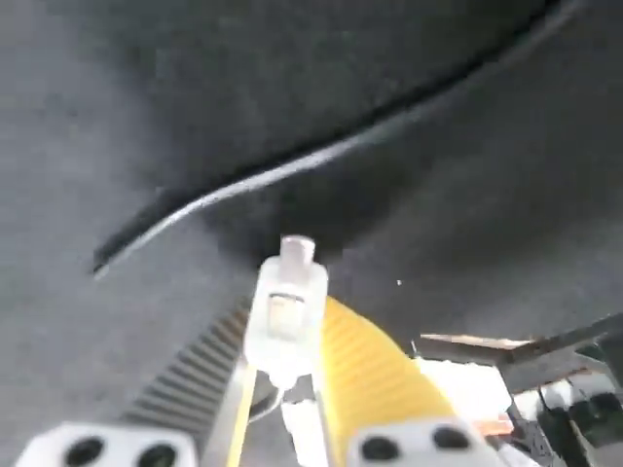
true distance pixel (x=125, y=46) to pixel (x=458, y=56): 5.8 cm
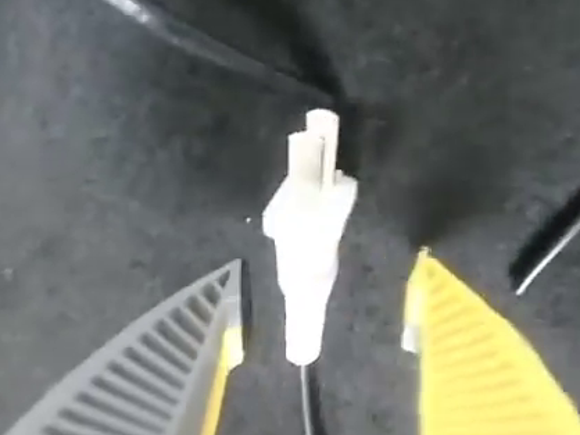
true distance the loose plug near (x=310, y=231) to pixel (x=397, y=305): 3.6 cm
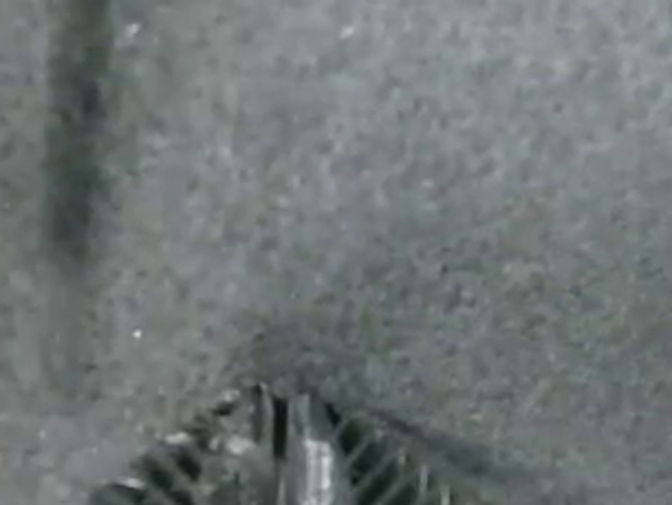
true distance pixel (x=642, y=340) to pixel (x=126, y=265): 6.0 cm
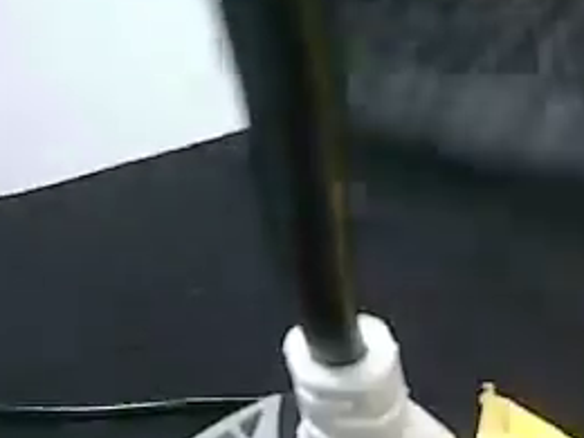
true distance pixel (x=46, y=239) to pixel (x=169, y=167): 11.3 cm
